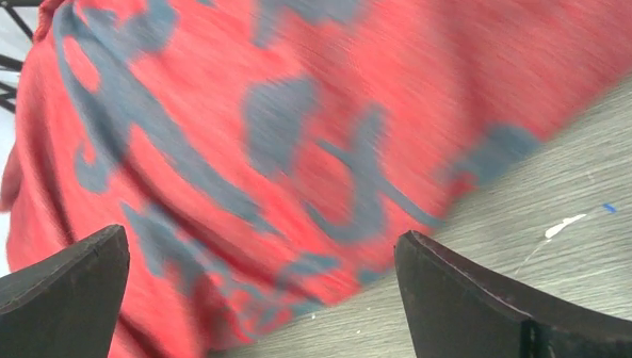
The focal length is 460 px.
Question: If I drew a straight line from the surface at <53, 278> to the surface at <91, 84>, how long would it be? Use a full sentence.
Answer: The surface at <53, 278> and the surface at <91, 84> sit about 26.5 cm from each other.

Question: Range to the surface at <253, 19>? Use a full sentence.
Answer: The surface at <253, 19> is at a depth of 26.7 cm.

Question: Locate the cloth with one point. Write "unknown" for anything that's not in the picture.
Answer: <304, 104>

